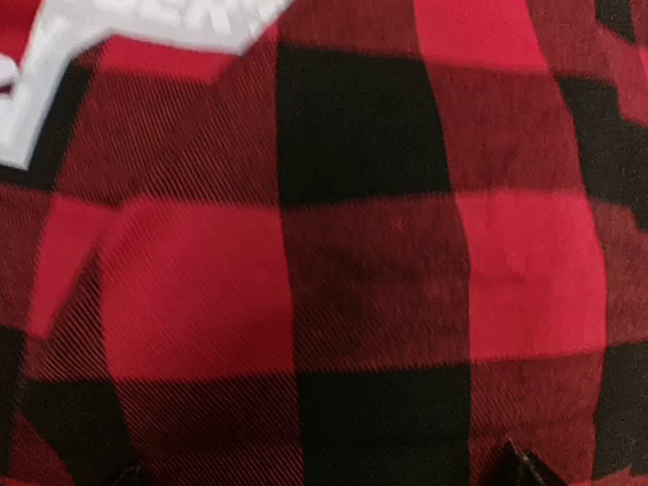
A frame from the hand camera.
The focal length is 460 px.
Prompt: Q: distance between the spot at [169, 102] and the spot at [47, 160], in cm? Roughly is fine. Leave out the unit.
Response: 4

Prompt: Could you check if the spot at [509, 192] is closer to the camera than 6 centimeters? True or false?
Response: False.

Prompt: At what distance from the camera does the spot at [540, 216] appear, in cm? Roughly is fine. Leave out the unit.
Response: 11

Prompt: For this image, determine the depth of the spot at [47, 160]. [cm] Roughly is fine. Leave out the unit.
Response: 10

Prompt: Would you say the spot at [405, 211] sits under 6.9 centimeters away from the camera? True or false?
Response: False.

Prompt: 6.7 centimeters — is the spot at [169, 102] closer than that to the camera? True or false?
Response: False.

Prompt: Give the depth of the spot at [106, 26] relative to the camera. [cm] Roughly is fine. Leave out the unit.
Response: 11

